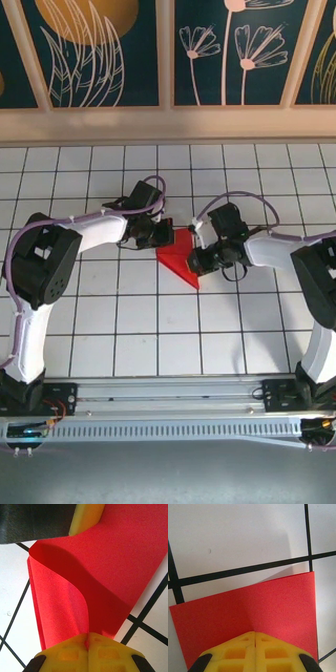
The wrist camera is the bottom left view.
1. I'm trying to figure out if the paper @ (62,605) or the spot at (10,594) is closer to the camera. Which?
paper @ (62,605)
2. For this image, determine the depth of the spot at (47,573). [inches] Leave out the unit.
4.6
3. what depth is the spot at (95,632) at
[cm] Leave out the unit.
9.9
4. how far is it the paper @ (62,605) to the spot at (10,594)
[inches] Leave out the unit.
2.7
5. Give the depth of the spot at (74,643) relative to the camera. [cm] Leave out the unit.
7.5
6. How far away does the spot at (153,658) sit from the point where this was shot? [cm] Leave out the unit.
8.5
